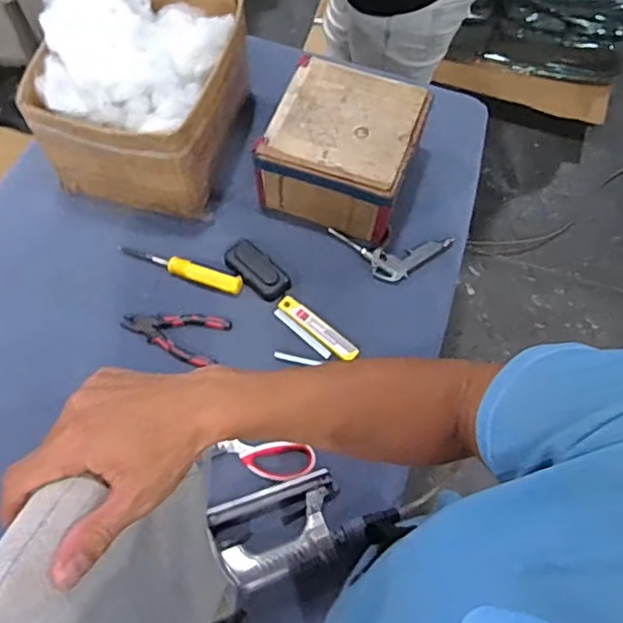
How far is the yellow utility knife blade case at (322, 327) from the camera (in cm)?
80.5
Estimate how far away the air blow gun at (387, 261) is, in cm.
86.1
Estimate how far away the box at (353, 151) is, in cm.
88.0
